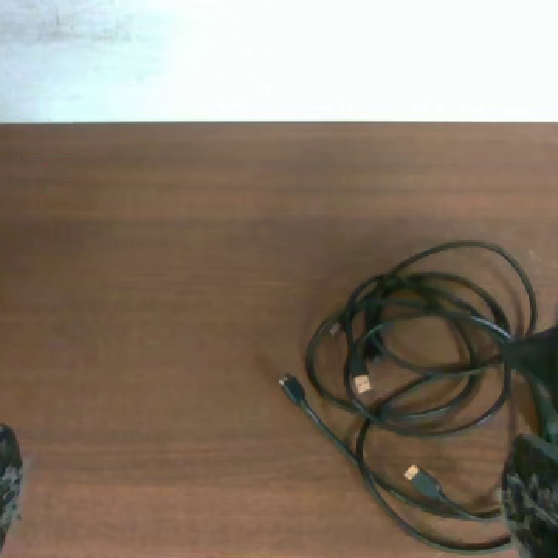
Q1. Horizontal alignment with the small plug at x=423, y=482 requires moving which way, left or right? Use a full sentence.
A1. To grasp the small plug at x=423, y=482, the jaws have to slide right.

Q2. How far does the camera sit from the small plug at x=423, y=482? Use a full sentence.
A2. The camera sees the small plug at x=423, y=482 at a depth of 41.8 centimetres.

